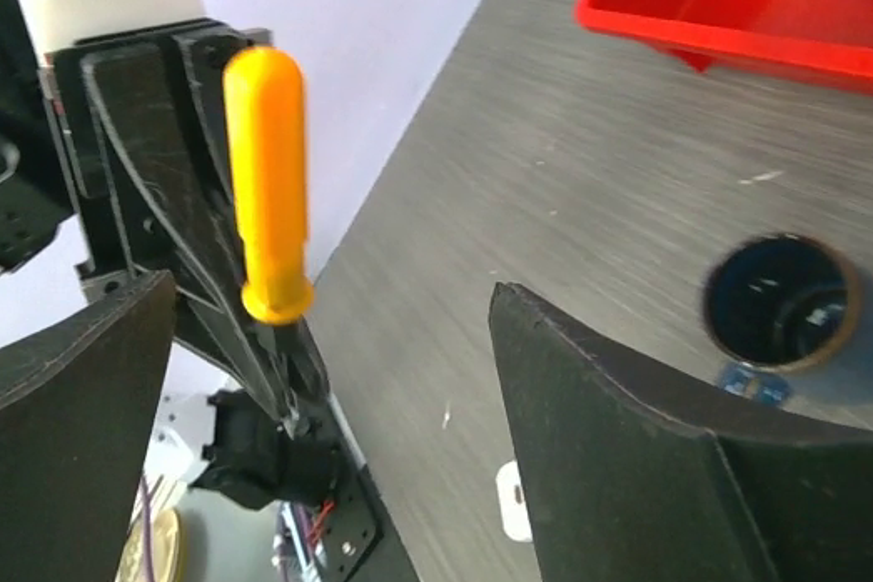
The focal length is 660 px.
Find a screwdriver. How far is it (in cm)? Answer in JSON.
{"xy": [264, 77], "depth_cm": 13.7}
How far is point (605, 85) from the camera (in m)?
0.523
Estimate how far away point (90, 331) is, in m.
0.102
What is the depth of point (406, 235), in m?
0.686
